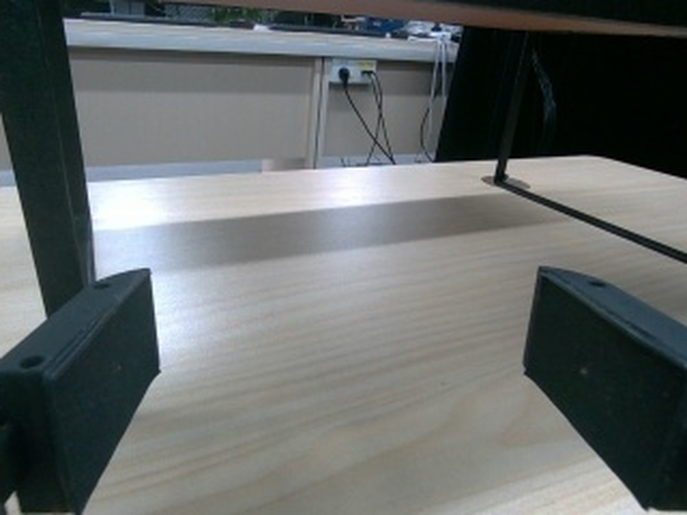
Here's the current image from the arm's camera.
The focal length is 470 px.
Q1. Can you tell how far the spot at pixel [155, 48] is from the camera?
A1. 1.149 m.

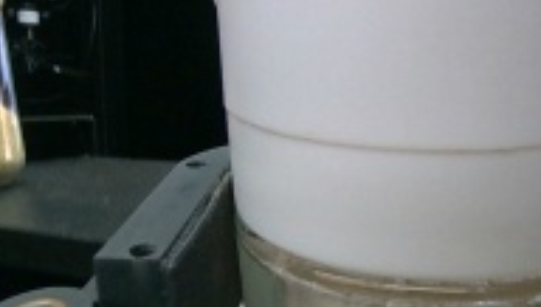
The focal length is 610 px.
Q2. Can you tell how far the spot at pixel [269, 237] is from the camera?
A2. 0.075 m.

